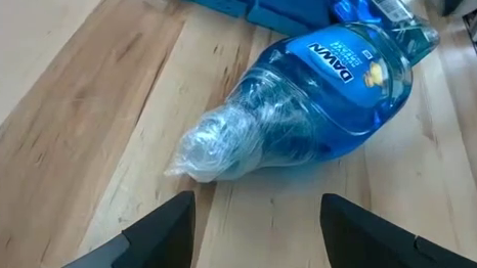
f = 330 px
Query: Which way do we move the bottle at (324, 87) to line it up with the gripper, right or left in the photo? Format: JSON
Result: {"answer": "left"}
Query: If the gripper were moved 4.3cm forward, would its fingertips pass beyond the bottle at (324, 87)? Format: JSON
Result: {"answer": false}
Query: down or up in the image to keep the gripper away from the bottle at (324, 87)? Format: JSON
Result: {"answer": "down"}
